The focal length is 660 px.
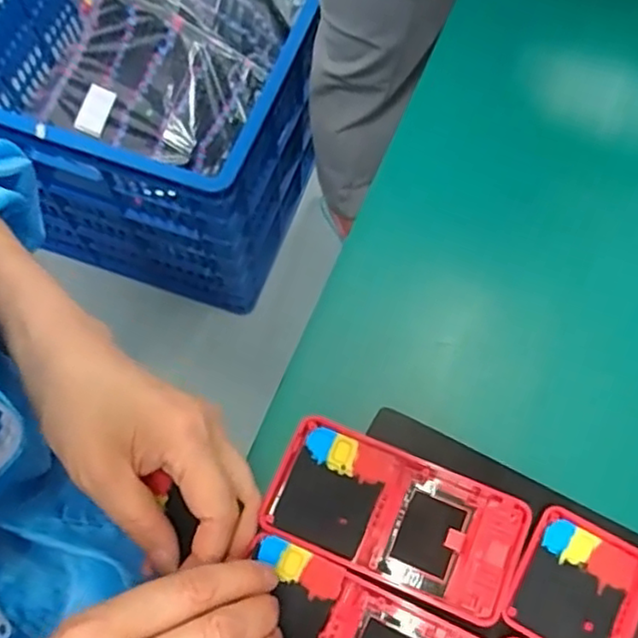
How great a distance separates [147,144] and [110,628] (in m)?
0.868

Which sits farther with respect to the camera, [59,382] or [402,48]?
[402,48]

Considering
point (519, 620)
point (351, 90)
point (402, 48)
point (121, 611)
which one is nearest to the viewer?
point (121, 611)

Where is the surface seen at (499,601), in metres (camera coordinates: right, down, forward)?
(0.085, 0.133, 0.294)

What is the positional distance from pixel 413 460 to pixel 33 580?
221 millimetres

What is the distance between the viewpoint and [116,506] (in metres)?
0.295

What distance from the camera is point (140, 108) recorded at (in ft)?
3.313

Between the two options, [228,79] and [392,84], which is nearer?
[392,84]

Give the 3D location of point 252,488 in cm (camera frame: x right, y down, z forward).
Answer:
(-3.1, 8.2, 31.3)

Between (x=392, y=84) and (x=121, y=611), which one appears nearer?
(x=121, y=611)

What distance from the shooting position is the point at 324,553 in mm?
303

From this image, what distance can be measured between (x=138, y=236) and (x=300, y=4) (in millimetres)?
449

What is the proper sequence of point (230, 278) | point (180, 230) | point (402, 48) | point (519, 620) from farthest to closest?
point (230, 278) → point (180, 230) → point (402, 48) → point (519, 620)

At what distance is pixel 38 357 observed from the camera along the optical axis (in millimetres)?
312

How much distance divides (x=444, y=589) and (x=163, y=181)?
0.679 m

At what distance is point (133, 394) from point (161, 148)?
77.1 cm

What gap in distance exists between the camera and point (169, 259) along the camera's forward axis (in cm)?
109.9

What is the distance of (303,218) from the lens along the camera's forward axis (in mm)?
1370

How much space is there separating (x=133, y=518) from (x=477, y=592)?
0.163m

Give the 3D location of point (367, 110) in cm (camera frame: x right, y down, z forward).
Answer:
(6.9, -28.2, 92.1)

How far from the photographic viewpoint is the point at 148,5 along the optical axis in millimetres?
988

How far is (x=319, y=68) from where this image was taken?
2.930 ft

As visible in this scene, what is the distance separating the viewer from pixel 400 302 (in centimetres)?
78.1
